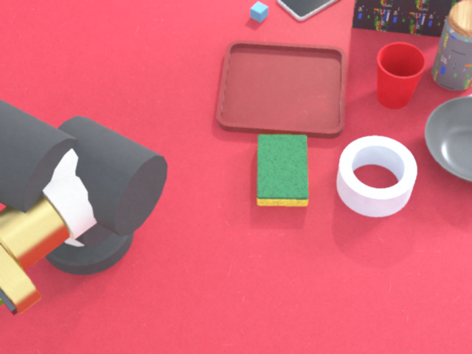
the cube at <259, 12> z-depth - 1329 mm
farther from camera (pixel <126, 237> vs the tray at <282, 89>) - the tray at <282, 89>
point-to-point distance the tray at <282, 89>–the sponge at <282, 170> - 174 mm
depth reading for the sponge at <282, 170> - 1142 mm
depth reading for the cup at <400, 66> - 1229 mm
